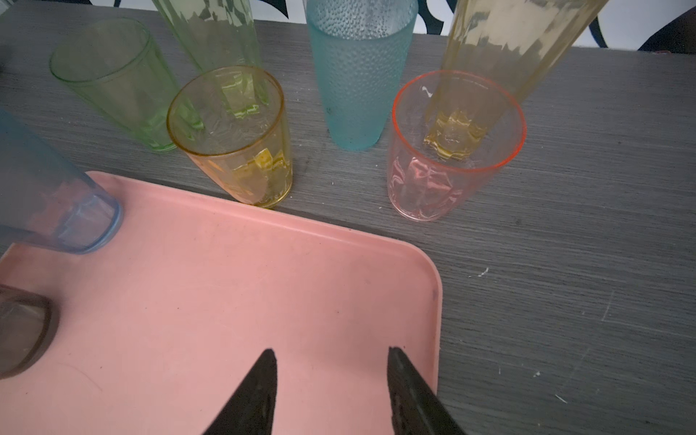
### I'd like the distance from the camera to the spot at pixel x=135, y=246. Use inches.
9.0in

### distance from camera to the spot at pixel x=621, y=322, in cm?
18.7cm

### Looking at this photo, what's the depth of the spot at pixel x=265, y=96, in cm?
19.6cm

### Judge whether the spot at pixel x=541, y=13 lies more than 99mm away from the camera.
yes

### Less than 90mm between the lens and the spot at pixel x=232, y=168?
no

